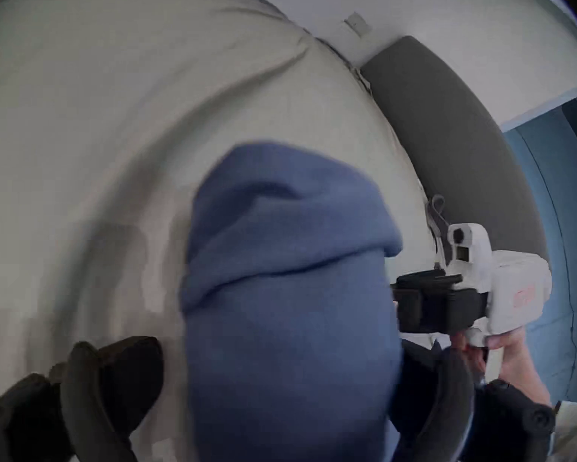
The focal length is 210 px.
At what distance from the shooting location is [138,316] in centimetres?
7.7

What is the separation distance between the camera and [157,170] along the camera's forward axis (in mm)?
106

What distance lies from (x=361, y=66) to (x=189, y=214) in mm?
1581

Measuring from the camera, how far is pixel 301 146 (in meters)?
0.226

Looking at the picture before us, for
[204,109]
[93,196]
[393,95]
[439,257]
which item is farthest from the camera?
[393,95]

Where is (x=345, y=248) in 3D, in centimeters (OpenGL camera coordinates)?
(1.7, -0.5, -6.3)

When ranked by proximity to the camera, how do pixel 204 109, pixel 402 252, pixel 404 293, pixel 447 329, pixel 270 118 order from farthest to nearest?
pixel 402 252, pixel 270 118, pixel 404 293, pixel 204 109, pixel 447 329

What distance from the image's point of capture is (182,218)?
0.358 feet

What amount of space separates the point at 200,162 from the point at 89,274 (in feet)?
0.318

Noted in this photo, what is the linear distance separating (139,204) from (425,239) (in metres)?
0.651

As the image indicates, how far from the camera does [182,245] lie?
105mm

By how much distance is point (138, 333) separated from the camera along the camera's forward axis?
74 millimetres

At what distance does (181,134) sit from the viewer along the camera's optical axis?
0.412 feet

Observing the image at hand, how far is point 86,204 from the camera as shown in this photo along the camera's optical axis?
0.072m

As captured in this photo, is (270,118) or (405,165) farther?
(405,165)

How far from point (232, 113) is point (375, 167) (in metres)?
0.321

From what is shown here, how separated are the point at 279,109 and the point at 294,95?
0.072 metres

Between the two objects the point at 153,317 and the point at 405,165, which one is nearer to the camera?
the point at 153,317

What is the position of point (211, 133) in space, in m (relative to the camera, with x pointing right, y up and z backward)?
(-0.057, 0.075, -0.144)

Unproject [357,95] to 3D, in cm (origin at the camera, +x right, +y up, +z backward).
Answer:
(25.9, 48.9, -65.2)

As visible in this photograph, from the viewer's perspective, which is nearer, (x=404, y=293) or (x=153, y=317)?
(x=153, y=317)

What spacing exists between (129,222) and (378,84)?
4.673 feet

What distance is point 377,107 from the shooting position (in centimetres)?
92.3
